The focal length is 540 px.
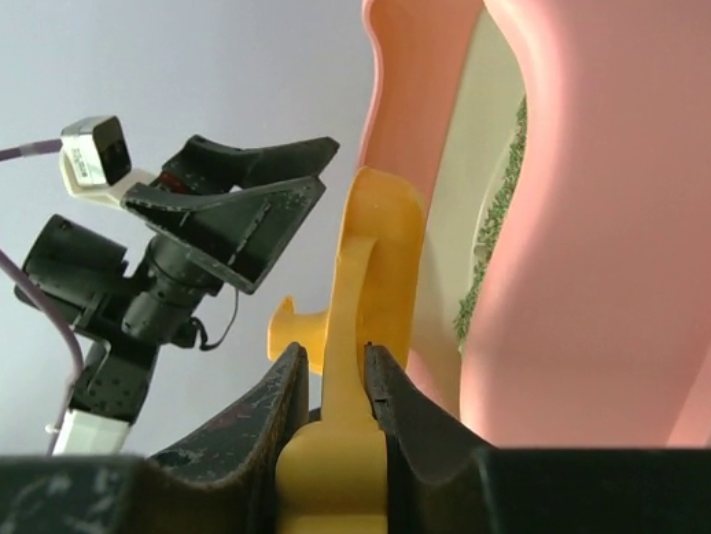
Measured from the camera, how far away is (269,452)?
8.0 cm

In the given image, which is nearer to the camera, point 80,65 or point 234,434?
point 234,434

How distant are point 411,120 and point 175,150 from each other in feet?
1.73

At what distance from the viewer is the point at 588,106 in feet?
0.45

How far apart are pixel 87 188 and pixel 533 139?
1.044 ft

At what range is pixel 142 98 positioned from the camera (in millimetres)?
777

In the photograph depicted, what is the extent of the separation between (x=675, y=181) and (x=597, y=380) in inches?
2.35

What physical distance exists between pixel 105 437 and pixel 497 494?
499 millimetres

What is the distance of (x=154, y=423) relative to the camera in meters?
0.83

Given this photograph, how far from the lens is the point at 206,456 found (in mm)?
74

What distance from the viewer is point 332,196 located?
84.0 cm

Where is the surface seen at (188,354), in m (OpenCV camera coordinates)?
(-0.258, 0.136, 0.829)

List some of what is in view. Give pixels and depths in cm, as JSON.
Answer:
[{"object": "scoop handle", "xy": [347, 343], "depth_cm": 14.1}]

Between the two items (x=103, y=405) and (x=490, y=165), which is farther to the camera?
(x=103, y=405)

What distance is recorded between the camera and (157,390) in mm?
826

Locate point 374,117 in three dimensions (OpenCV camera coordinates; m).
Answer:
(0.012, -0.097, 0.351)

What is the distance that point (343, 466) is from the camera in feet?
0.25

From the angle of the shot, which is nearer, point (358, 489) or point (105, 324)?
point (358, 489)
